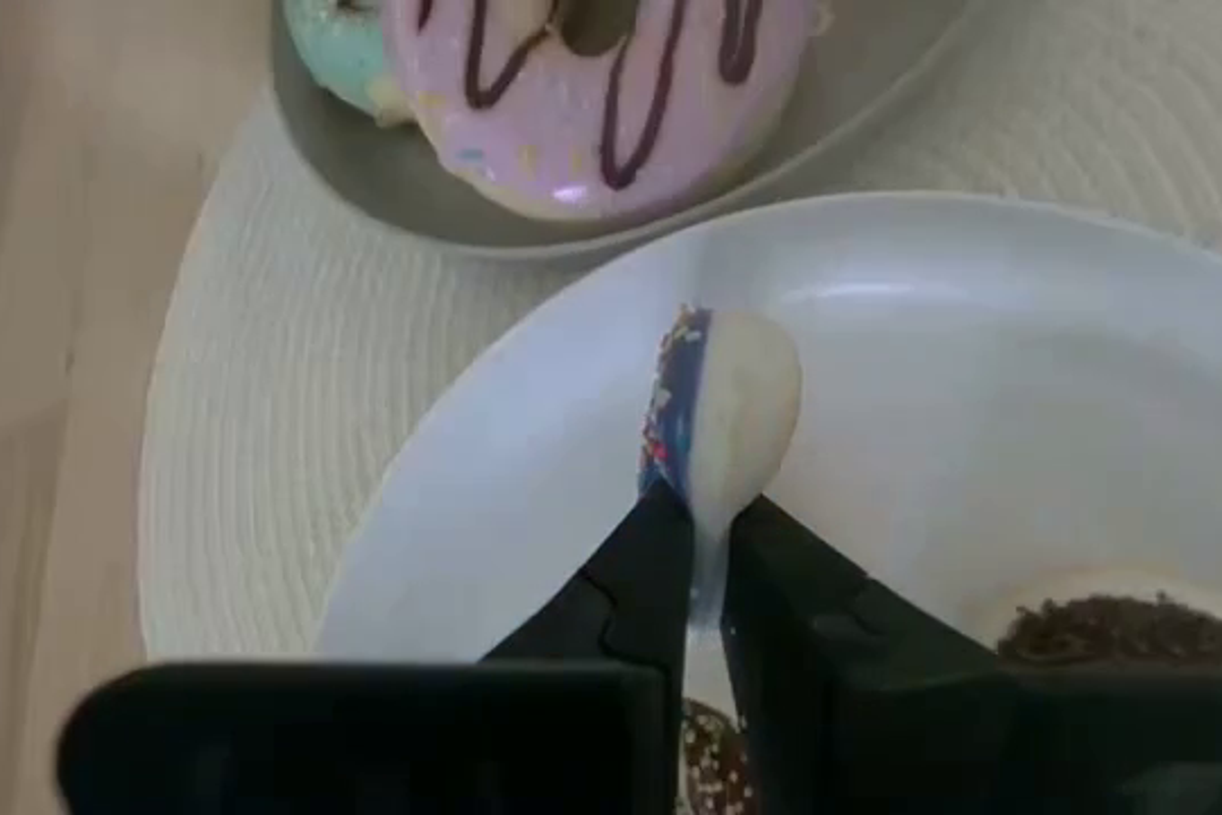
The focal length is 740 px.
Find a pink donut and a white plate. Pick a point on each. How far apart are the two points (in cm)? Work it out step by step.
Pink donut: pixel (587, 136), depth ≈ 13.5 cm
White plate: pixel (1080, 399), depth ≈ 12.0 cm
Gap in the image plane ≈ 9.5 cm
Depth gap = 13.5 − 12.0 = 1.5 cm
Distance = √(gap in the image plane² + depth gap²) = √(9.5² + 1.5²) = 9.6 cm
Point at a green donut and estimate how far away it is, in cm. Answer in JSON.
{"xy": [336, 35], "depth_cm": 17.0}
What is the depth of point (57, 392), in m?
0.231
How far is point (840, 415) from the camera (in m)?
0.135
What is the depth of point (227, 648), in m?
0.178
